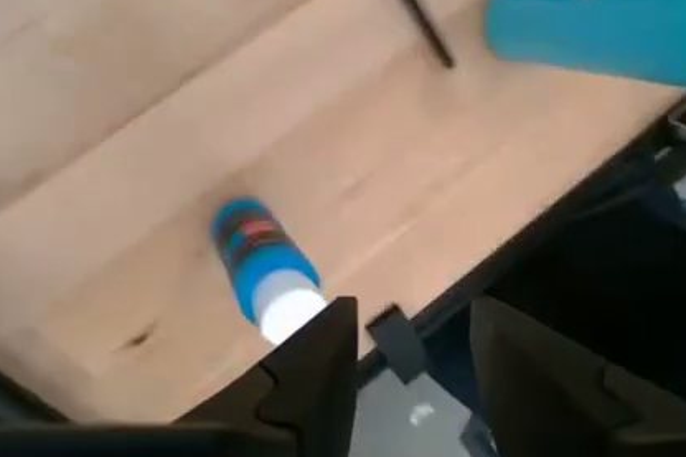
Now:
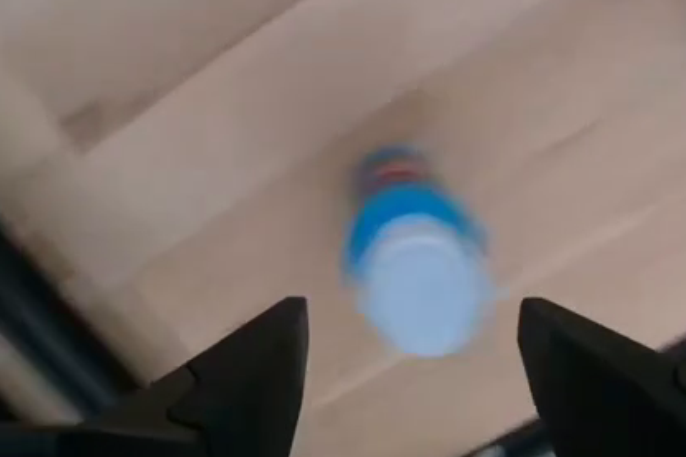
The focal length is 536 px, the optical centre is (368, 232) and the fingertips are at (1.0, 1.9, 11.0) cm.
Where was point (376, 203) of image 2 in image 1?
[258, 256]
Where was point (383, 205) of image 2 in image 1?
[260, 262]
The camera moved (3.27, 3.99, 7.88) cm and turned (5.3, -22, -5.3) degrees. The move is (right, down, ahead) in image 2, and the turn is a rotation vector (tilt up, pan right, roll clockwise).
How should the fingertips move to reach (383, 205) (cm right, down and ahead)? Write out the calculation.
Same point in image 1: (260, 262)
Lens distortion: small
Without the rotation = (260, 262) rotated by (-5.3, 22, 5.3) degrees = (463, 312)
Shift in y = 312 - 205 = 107 px
Pixels from centre = 312 - 232 = 80 px
Depth = (focal length × move down - pixels from centre × move ahead) / shift = (536 × 3.99 - 80 × 7.88) / 107 = (2138.64 - 630.4) / 107 = 1508.24 / 107 = 14.1 cm
Right of the camera = (x - centre x) × depth / focal length = (383 - 368) × 14.1 / 536 = 0.4 cm
Down from the camera = (y - centre y) × depth / focal length = (205 - 232) × 14.1 / 536 = -0.7 cm
From the fingertips = (right, down, depth) - fingertips = (0.4, -0.7, 14.1) - (1.0, 1.9, 11.0) = (-0.6, -2.6, 3.1) cm
Between the fingers? no
